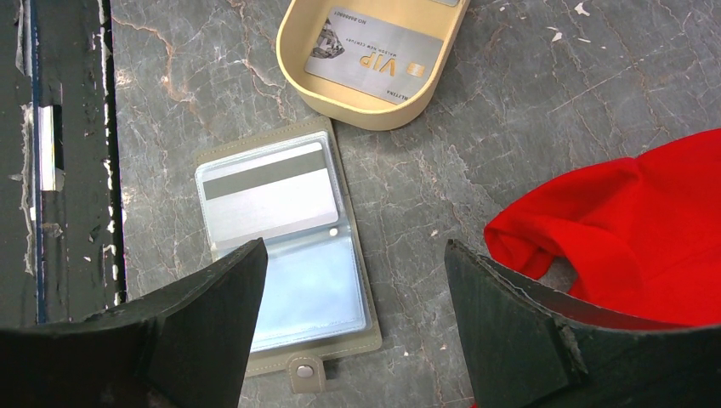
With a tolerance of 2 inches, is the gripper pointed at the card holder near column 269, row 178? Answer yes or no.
no

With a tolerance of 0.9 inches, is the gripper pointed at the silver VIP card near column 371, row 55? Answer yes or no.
yes

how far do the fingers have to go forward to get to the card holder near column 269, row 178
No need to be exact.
3 inches along the approach axis.

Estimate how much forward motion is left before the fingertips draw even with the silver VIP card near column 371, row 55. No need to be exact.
I'd say 6 inches.

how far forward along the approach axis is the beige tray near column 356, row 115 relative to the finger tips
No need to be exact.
4 inches in the pointing direction.

